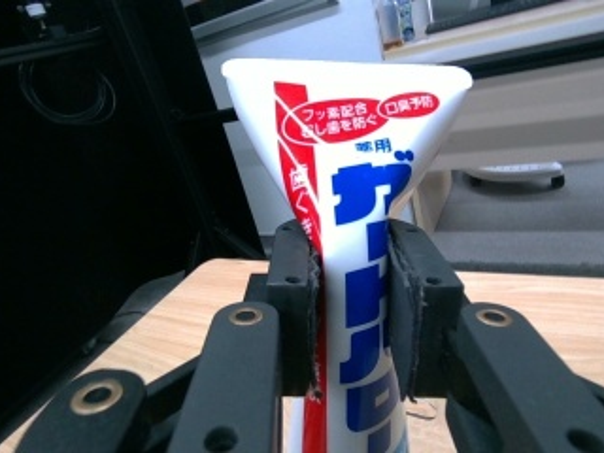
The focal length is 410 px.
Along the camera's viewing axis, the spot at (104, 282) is 1.25 meters out.
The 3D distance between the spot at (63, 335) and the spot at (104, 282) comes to 0.18 meters.
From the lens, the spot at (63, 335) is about 1.14 meters away.
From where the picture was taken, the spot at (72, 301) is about 1.16 meters away.
